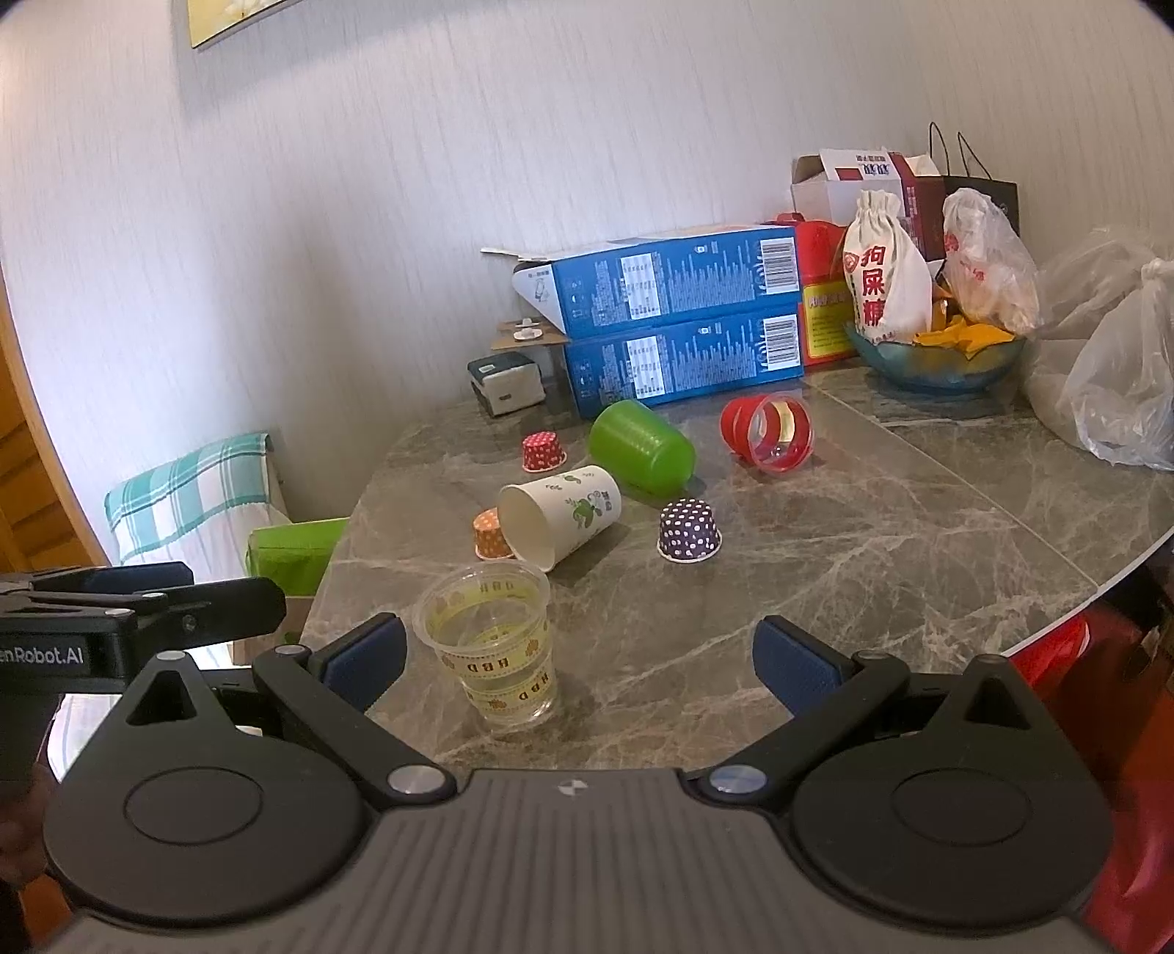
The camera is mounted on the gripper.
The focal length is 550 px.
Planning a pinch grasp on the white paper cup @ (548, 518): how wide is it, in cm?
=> roughly 6.0 centimetres
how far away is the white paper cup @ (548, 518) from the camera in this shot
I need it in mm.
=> roughly 392 millimetres
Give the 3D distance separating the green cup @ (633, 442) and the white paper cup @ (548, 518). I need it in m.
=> roughly 0.126 metres
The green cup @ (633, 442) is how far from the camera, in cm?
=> roughly 47.8 centimetres
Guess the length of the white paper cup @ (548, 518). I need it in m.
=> roughly 0.098 metres
